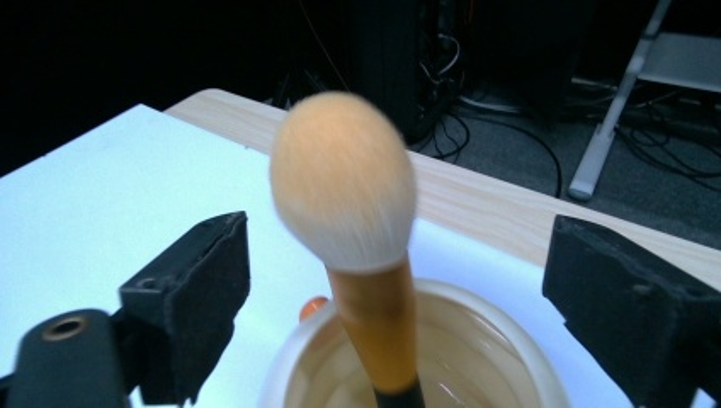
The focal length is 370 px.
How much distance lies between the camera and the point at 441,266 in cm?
25.7

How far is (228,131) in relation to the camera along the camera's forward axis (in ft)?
1.45

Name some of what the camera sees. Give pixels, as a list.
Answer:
- brush [352,226]

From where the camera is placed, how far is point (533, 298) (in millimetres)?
234

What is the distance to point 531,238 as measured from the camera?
11.05 inches

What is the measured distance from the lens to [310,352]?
13.2cm

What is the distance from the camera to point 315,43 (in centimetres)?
122.3

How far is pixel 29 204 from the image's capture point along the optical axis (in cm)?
35.7

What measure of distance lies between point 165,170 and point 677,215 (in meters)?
1.36

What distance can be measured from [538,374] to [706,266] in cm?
24.3

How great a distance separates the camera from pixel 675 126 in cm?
133.2

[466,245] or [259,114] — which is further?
[259,114]

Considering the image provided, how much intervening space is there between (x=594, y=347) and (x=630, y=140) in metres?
1.60

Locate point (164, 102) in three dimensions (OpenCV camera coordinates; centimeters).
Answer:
(-59.3, -30.6, 111.4)

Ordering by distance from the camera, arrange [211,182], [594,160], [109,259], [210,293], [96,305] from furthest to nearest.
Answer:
[594,160], [211,182], [109,259], [96,305], [210,293]

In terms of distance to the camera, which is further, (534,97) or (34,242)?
(534,97)

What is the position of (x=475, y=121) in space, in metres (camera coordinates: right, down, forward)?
(0.478, -0.340, 1.529)

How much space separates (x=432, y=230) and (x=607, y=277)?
20.8 centimetres
